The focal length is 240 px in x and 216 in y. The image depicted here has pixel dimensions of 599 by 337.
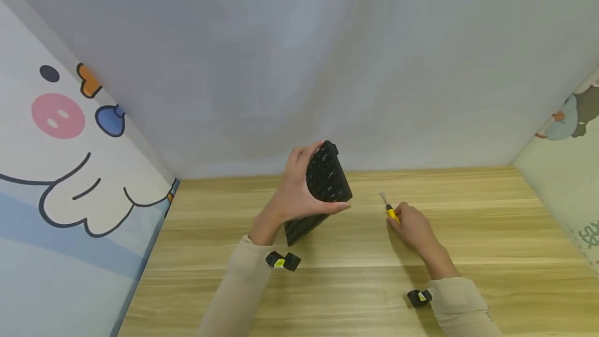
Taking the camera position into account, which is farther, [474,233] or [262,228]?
[474,233]

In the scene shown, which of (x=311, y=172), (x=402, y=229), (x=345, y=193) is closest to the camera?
(x=345, y=193)

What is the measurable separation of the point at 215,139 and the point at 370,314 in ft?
1.85

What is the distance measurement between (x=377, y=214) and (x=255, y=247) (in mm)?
400

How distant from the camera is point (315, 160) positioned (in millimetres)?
435

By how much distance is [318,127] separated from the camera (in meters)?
0.59

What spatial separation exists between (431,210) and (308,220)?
0.34 m

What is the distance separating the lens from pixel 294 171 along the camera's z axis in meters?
0.40

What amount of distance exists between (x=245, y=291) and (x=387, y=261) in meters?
0.38

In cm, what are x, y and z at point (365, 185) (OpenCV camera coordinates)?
(17.6, 5.0, 67.5)

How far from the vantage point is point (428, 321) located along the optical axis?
46.5cm

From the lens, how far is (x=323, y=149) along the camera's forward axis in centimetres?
41.7

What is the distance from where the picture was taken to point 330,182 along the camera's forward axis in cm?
38.3

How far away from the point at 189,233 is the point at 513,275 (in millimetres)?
748

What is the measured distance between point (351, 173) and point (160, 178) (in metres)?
0.54

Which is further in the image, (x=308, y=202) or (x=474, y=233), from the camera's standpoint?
(x=474, y=233)

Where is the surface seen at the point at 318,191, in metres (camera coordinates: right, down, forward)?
(0.027, 0.044, 0.417)

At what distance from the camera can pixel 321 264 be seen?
589 millimetres

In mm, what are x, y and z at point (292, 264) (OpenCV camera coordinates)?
(-19, 178, 403)

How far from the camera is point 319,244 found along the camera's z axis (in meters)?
0.63

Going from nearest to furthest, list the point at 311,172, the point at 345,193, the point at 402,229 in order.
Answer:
the point at 345,193 < the point at 311,172 < the point at 402,229

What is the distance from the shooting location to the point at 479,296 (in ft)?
1.29
